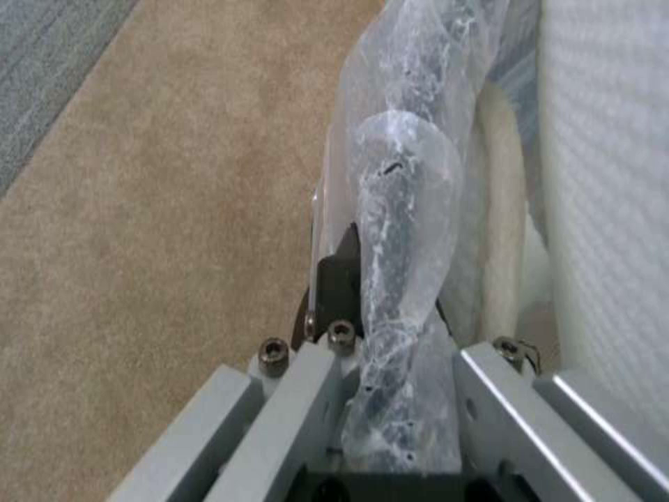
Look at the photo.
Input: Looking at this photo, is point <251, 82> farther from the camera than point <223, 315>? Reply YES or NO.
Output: YES
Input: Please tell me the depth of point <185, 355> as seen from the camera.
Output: The camera's distance to point <185, 355> comes out to 37.0 cm.
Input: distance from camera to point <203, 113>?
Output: From the viewpoint of this photo, point <203, 113> is 49.1 cm away.
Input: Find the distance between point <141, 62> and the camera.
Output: Seen from the camera, point <141, 62> lies at a depth of 51.4 cm.
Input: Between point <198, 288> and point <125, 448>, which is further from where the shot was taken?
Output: Between point <125, 448> and point <198, 288>, the greater distance from the camera belongs to point <198, 288>.
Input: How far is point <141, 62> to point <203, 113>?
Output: The actual distance between point <141, 62> and point <203, 113> is close to 12.6 cm.
